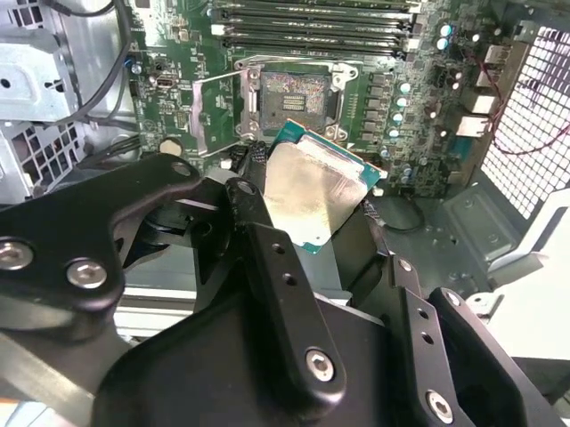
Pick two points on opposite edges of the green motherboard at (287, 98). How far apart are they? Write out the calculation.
True size ≈ 28.6 cm
Edges: (134, 98), (461, 98)
Size in the image = 461 - 134 = 327 px
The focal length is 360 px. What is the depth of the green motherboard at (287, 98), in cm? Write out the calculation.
Depth = focal length · true size / size in the image = 360 · 28.6 / 327 = 31.5 cm
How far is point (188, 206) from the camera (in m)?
0.10
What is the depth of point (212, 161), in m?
0.35
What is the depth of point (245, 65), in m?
0.29
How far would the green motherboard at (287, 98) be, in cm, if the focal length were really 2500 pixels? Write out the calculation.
Depth = focal length · true size / size in the image = 2500 · 28.6 / 327 = 218.7 cm
